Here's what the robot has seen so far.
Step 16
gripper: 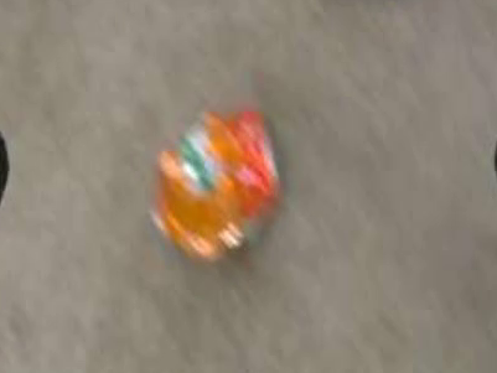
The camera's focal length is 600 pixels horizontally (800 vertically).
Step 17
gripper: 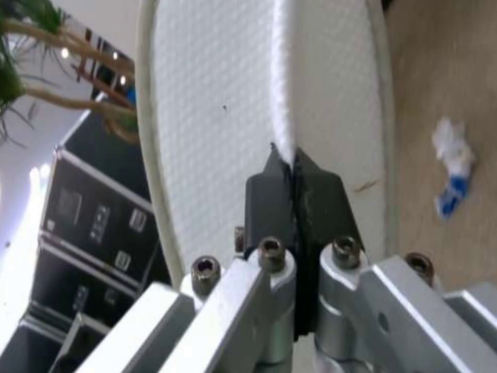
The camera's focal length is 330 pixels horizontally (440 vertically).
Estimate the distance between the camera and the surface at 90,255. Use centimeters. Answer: 269.7
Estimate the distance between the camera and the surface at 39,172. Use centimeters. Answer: 533.5
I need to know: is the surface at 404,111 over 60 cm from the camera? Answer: Yes.
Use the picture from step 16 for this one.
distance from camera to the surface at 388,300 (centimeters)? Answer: 39.9
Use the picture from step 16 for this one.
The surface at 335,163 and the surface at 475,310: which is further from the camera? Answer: surface at 335,163
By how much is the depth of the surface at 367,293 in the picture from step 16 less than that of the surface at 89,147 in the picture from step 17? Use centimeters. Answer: 208.0
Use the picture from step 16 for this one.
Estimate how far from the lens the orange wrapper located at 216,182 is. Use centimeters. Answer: 43.1
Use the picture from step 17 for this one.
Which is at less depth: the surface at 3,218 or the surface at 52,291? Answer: surface at 52,291
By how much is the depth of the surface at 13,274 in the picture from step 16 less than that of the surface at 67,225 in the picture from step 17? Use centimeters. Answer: 205.7
